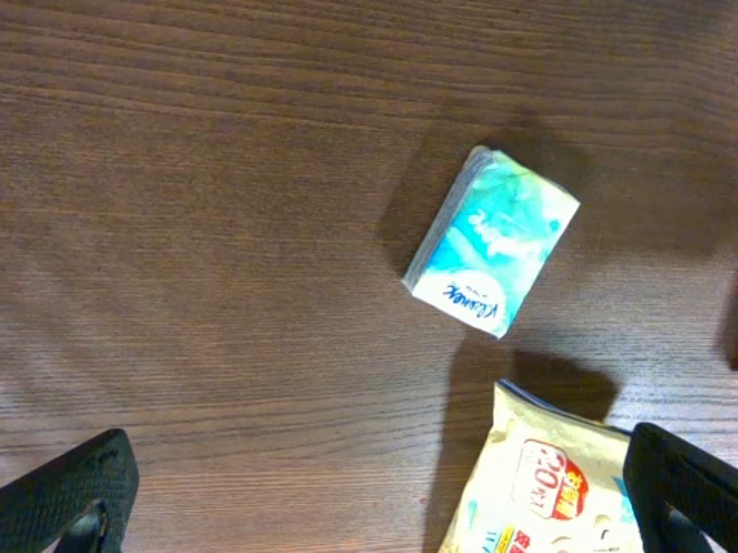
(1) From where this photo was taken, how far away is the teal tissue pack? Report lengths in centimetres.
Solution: About 22.2 centimetres from the camera.
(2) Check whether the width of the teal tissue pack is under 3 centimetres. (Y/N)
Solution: N
